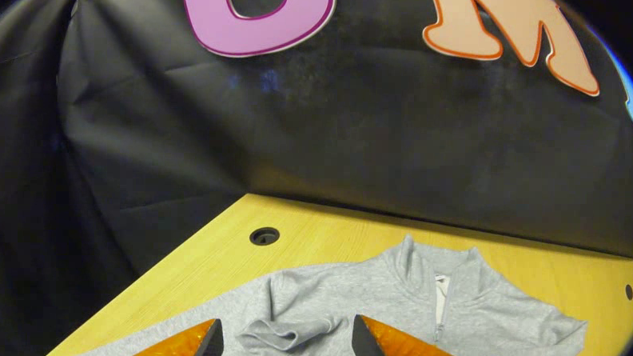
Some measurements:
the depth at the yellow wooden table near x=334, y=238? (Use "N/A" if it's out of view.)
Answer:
~446 mm
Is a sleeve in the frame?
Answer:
Yes
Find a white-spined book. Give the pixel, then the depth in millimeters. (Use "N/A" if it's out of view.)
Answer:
N/A
